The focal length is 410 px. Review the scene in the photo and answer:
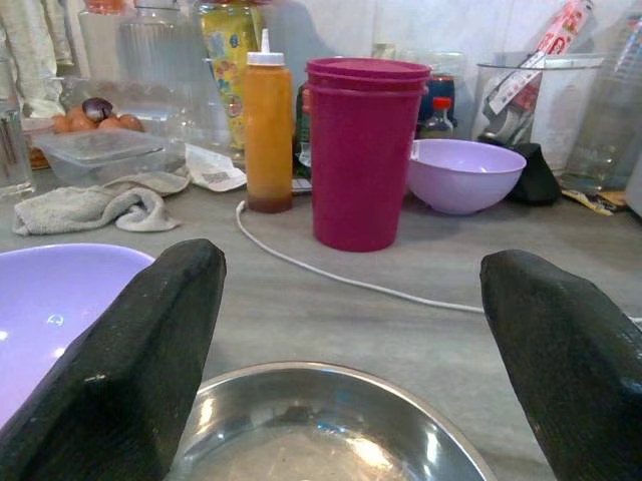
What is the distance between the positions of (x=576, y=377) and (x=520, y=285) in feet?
0.07

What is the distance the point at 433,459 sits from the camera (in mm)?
163

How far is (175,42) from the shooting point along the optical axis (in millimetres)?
615

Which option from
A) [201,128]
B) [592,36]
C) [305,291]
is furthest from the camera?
[201,128]

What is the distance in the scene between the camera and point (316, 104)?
333 mm

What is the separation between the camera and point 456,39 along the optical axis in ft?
1.86

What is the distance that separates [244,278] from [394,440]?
0.617 feet

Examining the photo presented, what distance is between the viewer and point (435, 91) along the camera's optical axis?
1.719 feet

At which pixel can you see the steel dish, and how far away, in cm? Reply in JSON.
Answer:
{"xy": [321, 431], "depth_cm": 18.4}

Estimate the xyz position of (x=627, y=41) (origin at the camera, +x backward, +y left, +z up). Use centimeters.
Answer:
(-47.8, -36.4, 22.9)

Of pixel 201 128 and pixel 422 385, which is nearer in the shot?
pixel 422 385

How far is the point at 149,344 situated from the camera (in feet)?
0.20

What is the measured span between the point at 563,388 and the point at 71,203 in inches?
17.40

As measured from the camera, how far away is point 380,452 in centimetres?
17.4

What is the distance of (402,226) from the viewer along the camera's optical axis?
423 millimetres

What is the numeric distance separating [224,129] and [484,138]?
0.38 m

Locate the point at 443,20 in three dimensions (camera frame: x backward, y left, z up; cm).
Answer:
(-56.4, -17.4, 30.0)

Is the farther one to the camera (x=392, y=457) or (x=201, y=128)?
(x=201, y=128)
